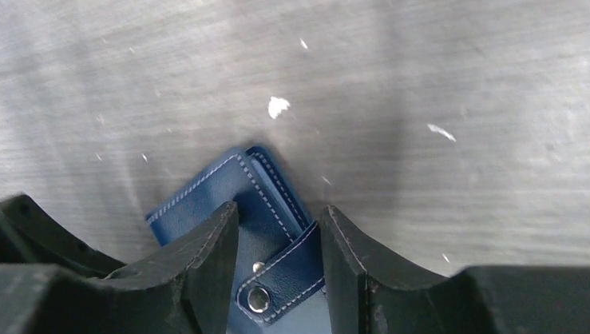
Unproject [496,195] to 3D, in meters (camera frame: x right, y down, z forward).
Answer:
(0.073, 0.010, 0.126)

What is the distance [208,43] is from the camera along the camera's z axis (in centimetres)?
14.9

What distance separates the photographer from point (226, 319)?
0.12 metres

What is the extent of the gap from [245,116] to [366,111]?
0.05 m

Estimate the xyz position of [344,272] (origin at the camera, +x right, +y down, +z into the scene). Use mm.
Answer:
(13, 27, 89)

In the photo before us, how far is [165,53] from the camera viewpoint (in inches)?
6.21

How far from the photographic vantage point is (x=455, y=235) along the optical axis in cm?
13.5

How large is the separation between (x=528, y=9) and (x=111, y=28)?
171 mm

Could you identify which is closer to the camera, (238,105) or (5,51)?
(238,105)

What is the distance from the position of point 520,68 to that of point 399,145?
1.79 inches

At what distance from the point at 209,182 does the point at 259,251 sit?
0.04m

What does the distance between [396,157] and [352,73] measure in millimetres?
37

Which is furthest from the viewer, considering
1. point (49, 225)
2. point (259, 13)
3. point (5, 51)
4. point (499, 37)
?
point (5, 51)

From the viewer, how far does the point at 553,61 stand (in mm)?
109

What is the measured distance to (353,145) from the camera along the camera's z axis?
5.49 inches

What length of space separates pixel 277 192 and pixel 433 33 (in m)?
0.08

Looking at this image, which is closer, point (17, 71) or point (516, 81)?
point (516, 81)

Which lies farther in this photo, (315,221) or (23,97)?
(23,97)

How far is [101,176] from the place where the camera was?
0.20 m

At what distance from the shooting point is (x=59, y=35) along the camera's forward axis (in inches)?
7.00

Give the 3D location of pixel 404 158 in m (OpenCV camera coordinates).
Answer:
(0.042, -0.003, 0.134)

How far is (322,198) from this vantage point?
0.15 m

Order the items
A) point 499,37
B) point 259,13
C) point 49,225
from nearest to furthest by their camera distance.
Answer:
1. point 499,37
2. point 259,13
3. point 49,225
